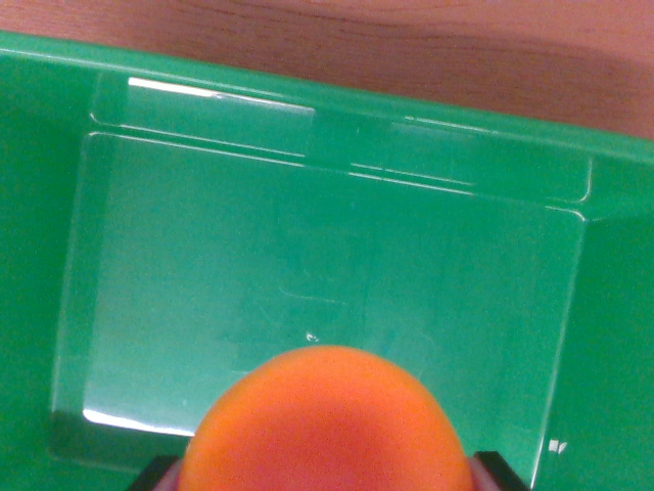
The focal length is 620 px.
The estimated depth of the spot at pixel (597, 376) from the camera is 15.6 in.
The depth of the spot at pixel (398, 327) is 17.0 in.
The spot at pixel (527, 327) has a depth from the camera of 17.1 in.
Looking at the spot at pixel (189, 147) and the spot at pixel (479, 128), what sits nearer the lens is the spot at pixel (479, 128).
